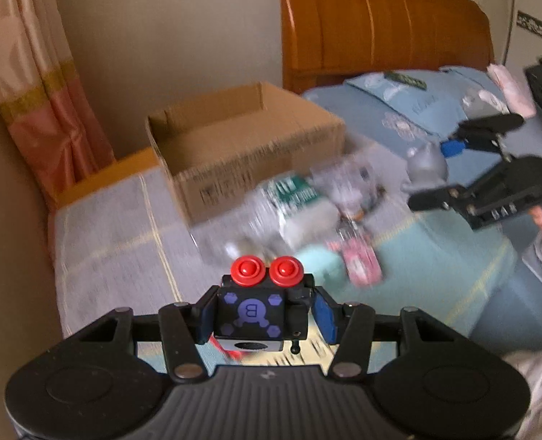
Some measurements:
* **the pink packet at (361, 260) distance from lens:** 25.7 cm
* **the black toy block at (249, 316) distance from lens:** 12.7 cm
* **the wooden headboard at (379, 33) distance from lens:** 82.5 cm
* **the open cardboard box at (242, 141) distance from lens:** 43.6 cm
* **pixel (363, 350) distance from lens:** 6.9 cm
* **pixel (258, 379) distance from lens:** 5.3 cm
